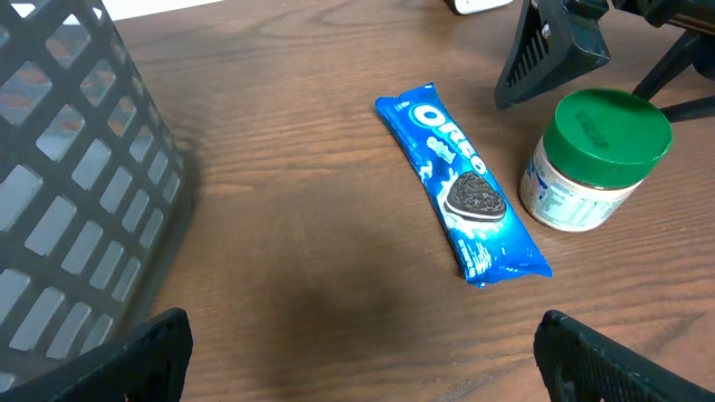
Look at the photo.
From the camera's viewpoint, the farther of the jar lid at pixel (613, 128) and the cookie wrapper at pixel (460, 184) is the cookie wrapper.
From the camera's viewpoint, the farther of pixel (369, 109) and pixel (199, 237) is pixel (369, 109).
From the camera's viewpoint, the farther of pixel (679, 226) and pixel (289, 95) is pixel (289, 95).
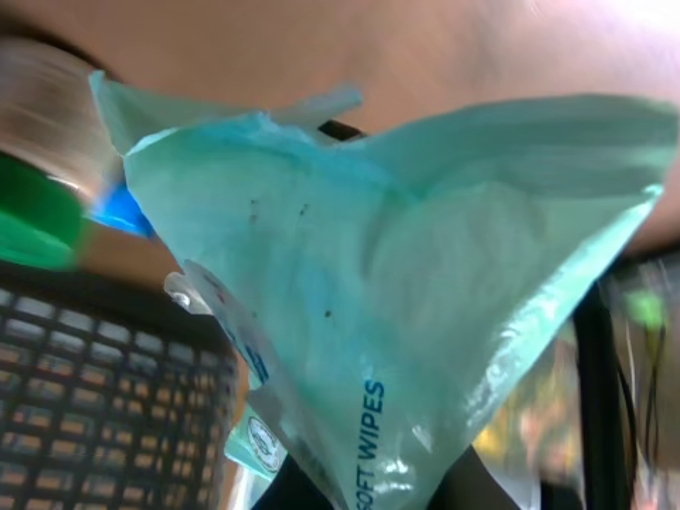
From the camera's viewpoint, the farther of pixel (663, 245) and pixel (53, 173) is pixel (663, 245).
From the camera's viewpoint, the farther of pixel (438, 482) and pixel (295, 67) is pixel (295, 67).
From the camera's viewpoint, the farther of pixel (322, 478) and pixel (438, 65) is pixel (438, 65).
